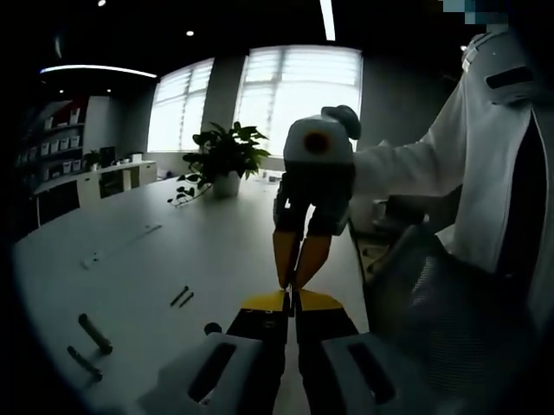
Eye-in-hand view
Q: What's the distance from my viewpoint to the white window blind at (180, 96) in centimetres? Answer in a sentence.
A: The camera is separated from the white window blind at (180, 96) by 254.9 cm.
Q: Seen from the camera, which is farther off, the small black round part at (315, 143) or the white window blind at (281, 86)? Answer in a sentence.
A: Seen from the camera, of the small black round part at (315, 143) and the white window blind at (281, 86) the further one is the white window blind.
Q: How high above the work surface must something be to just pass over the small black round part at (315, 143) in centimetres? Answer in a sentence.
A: The top of the small black round part at (315, 143) is 25.7 cm above the work surface.
